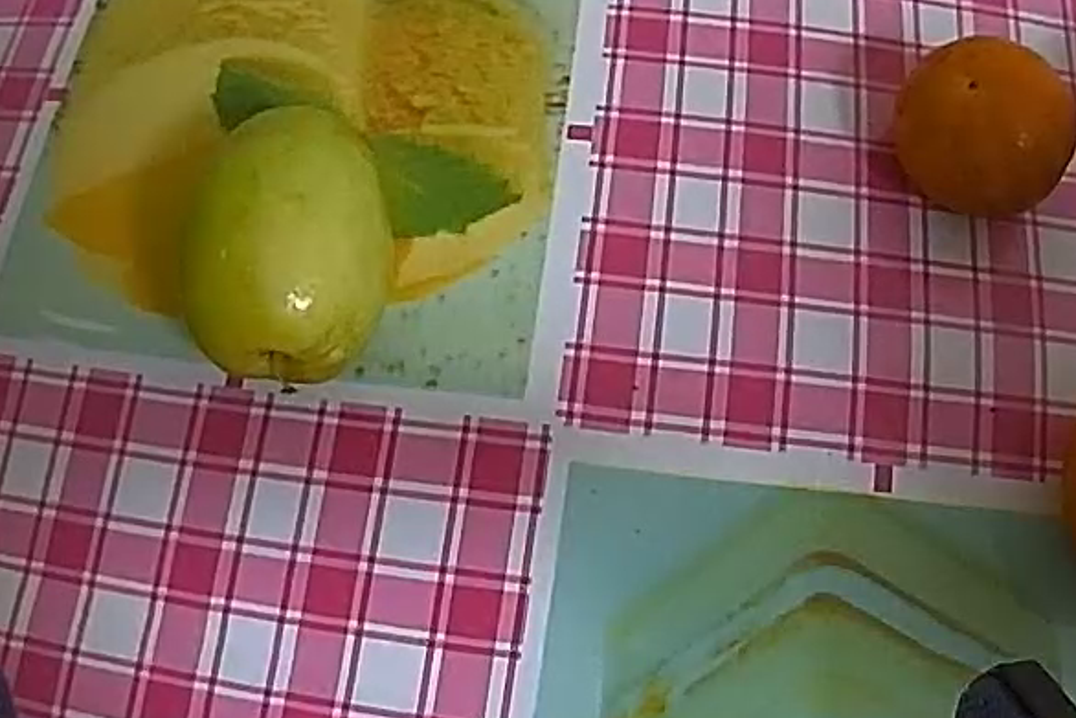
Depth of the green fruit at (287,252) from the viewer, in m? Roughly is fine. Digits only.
0.18
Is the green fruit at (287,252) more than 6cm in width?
Nope
